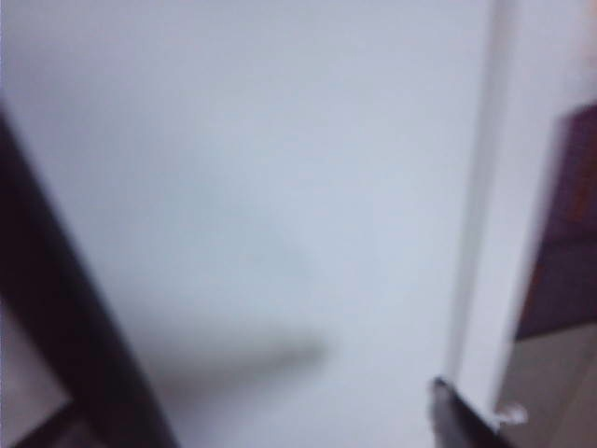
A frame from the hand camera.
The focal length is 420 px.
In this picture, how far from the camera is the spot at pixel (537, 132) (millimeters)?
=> 98 millimeters from the camera.
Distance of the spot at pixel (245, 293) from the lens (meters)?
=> It's roughly 0.102 meters from the lens.
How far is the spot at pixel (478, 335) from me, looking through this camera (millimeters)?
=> 136 millimeters from the camera.
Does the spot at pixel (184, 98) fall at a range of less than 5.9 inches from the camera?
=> Yes
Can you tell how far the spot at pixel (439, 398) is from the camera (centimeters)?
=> Approximately 8.7 centimeters.
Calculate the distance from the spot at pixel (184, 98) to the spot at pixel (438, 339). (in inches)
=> About 4.1 inches, straight-line.
